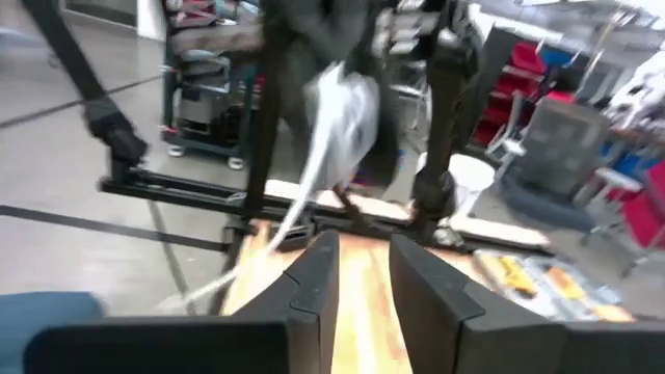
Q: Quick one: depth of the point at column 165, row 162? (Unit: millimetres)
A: Approximately 2317 millimetres.
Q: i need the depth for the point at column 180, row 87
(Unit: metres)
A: Approximately 2.309 metres.
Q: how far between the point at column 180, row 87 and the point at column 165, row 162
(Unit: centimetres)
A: Approximately 52.7 centimetres.
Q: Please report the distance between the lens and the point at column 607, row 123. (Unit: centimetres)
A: Approximately 220.1 centimetres.
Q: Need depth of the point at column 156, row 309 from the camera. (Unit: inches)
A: Approximately 50.3 inches.
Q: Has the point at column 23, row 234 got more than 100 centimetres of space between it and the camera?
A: Yes.
